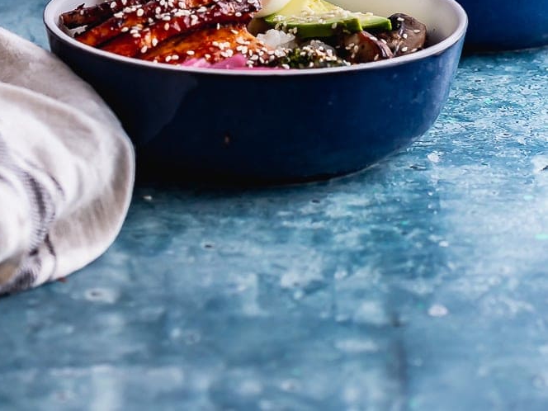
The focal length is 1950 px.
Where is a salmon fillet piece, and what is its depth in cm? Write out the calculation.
Pixel: (205, 44)
Opposite edges: (139, 55), (255, 38)
Apparent size = sqrt((255 - 139)**2 + (55 - 38)**2) = 117 px
Physical size ~ 5.0 cm
Distance = focal length * physical size / apparent size = 1950 * 5.0 / 117 = 83.3 cm
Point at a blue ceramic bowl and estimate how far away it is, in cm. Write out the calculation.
Pixel: (278, 99)
Opposite edges: (113, 106), (454, 73)
Apparent size = sqrt((454 - 113)**2 + (106 - 73)**2) = 343 px
Physical size ~ 14.2 cm
Distance = focal length * physical size / apparent size = 1950 * 14.2 / 343 = 80.7 cm
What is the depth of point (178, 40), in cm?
83.5
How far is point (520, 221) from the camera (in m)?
0.80
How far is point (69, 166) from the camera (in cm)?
77.6
